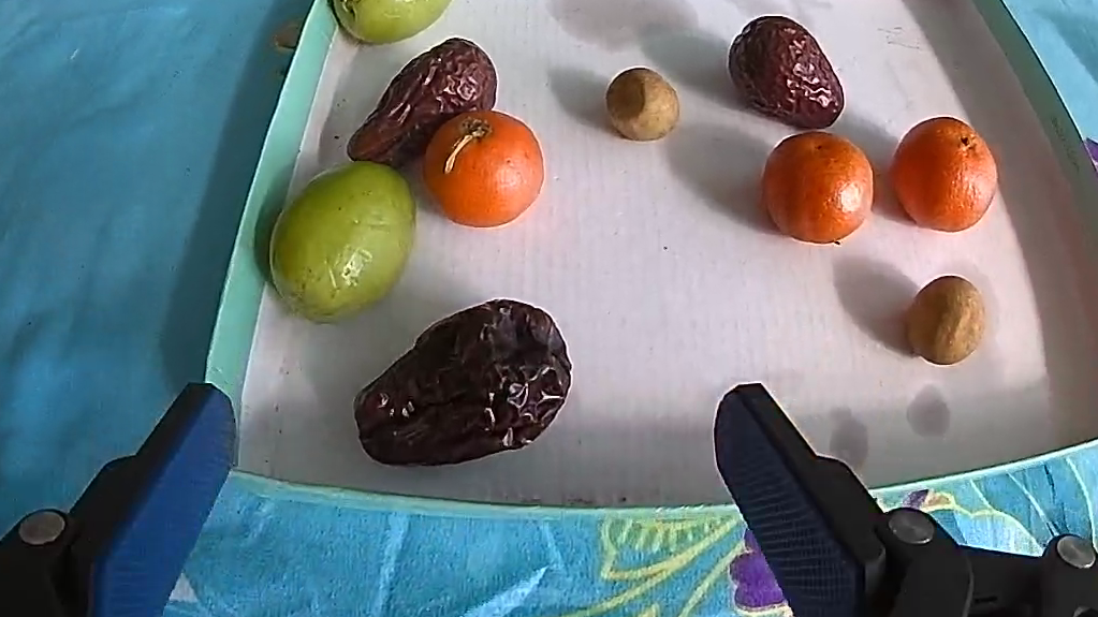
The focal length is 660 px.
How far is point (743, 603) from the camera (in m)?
0.137
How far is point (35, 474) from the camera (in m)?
0.170
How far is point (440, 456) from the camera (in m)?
0.155
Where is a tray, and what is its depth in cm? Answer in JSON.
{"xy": [673, 290], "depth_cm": 18.8}
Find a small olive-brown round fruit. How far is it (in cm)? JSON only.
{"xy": [947, 314], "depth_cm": 15.0}
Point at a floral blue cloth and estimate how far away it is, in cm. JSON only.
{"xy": [23, 140], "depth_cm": 26.0}
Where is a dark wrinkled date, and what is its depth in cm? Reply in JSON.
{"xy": [482, 382], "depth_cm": 14.8}
